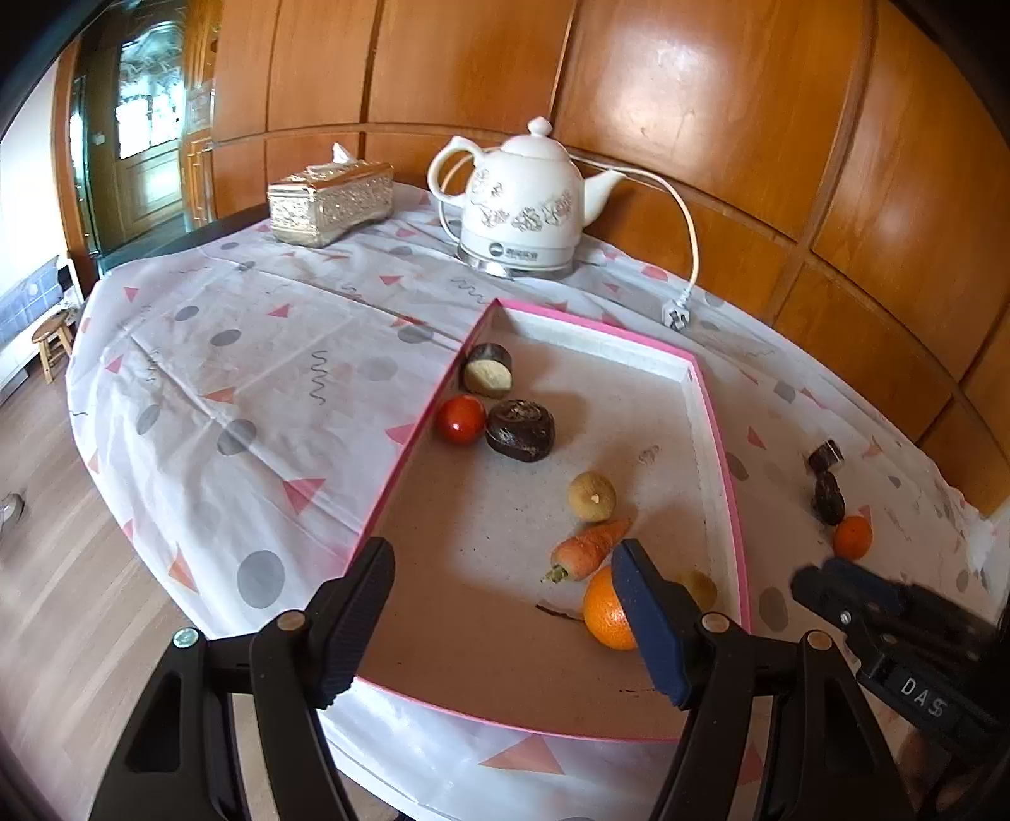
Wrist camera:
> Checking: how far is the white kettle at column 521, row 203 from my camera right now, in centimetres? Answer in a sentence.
The distance between the lens and the white kettle at column 521, row 203 is 36.2 centimetres.
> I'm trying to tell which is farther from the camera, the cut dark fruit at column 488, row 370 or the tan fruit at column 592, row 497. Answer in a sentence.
Between the cut dark fruit at column 488, row 370 and the tan fruit at column 592, row 497, the greater distance from the camera belongs to the cut dark fruit.
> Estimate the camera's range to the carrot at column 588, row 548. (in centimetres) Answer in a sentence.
Measured from the camera, the carrot at column 588, row 548 is 17.6 centimetres away.
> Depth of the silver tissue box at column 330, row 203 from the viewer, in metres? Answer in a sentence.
Looking through the camera, the silver tissue box at column 330, row 203 is about 0.412 metres away.
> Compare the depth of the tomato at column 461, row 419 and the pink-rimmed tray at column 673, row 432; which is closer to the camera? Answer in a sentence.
Of the two, the tomato at column 461, row 419 and the pink-rimmed tray at column 673, row 432, the one nearest the camera is the tomato.
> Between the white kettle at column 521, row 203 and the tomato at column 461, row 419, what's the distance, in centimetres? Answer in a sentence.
A string stretched from the white kettle at column 521, row 203 to the tomato at column 461, row 419 would measure 28.6 centimetres.
